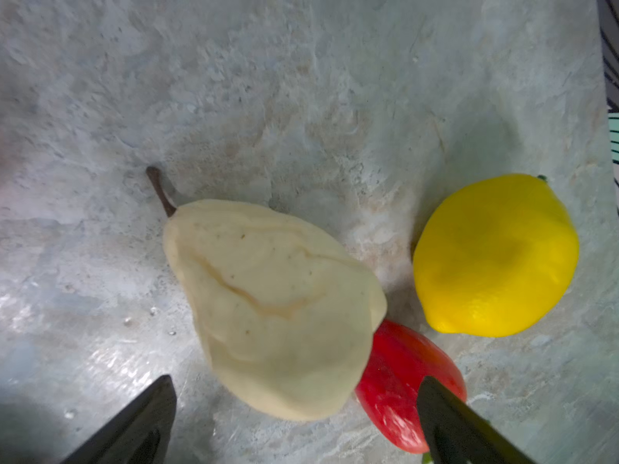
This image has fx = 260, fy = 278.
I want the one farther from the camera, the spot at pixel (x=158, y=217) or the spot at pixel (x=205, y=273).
the spot at pixel (x=158, y=217)
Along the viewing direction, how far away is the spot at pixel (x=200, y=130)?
around 10.6 centimetres
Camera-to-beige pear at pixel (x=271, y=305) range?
around 7.2 centimetres
